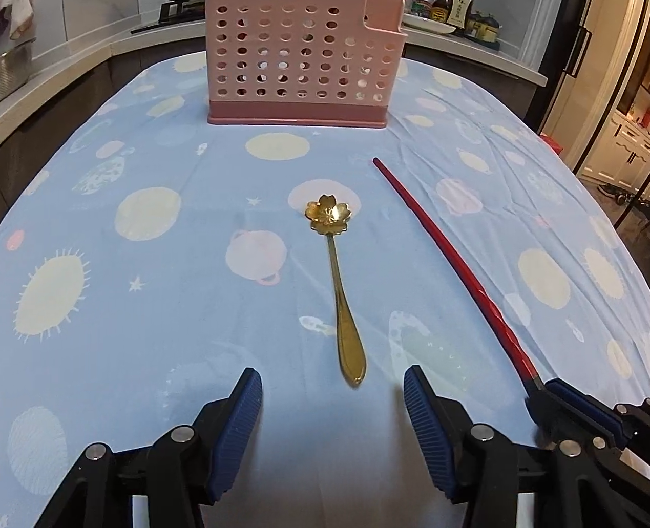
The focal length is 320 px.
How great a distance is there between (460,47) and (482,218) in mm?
788

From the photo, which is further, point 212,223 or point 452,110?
point 452,110

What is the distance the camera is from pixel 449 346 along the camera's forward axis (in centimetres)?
14.8

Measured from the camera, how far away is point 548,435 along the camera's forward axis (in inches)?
4.52

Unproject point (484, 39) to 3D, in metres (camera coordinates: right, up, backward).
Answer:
(0.590, 0.867, -0.850)

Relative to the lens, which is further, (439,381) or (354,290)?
(354,290)

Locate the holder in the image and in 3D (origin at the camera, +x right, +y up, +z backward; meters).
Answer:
(301, 55), at (-0.021, 0.185, -0.234)

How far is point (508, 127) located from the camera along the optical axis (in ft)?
1.29

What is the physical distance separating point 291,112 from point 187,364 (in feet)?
0.80

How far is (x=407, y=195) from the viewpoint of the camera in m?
0.22

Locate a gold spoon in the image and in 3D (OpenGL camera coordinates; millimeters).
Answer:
[336,283], at (6, -10, -166)

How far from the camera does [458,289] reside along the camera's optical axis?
0.17 metres

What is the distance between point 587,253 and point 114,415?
0.37 meters

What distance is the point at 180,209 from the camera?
0.625ft

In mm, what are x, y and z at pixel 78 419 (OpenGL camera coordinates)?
(-116, -69, -99)

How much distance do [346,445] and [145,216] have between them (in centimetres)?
18.1

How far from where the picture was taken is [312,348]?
0.14m

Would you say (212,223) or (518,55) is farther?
(518,55)

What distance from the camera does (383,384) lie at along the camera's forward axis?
0.13m

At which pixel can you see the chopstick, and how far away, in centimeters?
(461, 269), 18.2 centimeters
